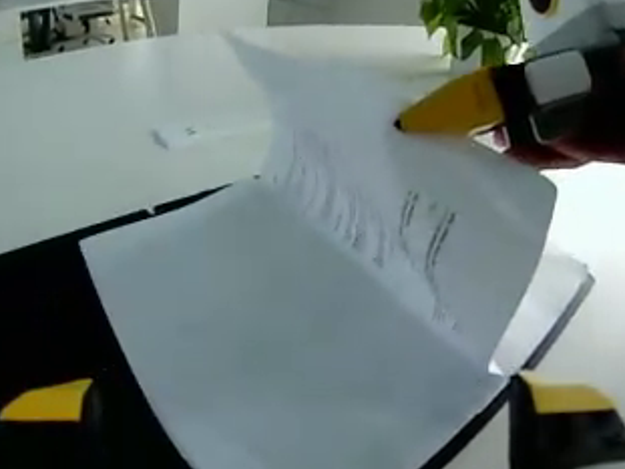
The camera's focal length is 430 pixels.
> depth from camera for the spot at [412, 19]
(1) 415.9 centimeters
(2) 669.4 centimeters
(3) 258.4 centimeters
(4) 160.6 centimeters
(3) 258.4 centimeters
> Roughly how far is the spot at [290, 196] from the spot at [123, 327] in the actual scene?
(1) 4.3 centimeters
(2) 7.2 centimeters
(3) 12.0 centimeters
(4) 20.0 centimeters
(4) 20.0 centimeters
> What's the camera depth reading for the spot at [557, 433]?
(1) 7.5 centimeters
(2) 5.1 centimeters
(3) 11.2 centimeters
(1) 7.5 centimeters
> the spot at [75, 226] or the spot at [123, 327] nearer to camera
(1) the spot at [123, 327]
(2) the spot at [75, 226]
(1) the spot at [123, 327]
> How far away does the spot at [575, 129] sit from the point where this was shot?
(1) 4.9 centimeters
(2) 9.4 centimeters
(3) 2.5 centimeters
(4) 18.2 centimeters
(4) 18.2 centimeters
